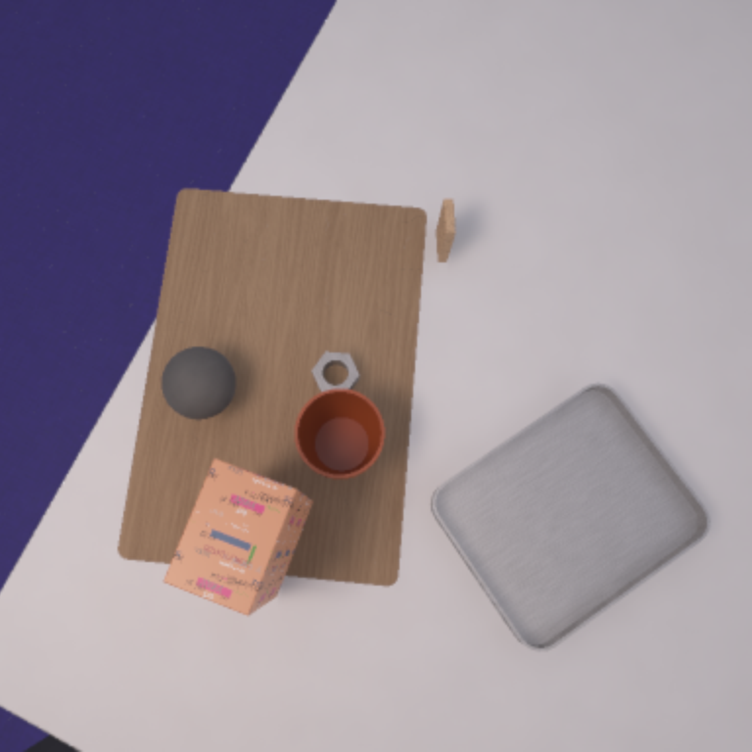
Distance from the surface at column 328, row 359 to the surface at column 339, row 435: 7.2 centimetres
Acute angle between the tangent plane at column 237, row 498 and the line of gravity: 90°
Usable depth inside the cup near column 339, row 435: 7.1 centimetres
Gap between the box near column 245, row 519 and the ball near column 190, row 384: 6.0 centimetres
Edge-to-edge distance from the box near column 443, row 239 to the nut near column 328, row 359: 13.2 centimetres
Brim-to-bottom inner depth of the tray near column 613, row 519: 1.7 centimetres
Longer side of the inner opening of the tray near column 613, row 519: 19.8 centimetres
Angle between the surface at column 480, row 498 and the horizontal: 0°
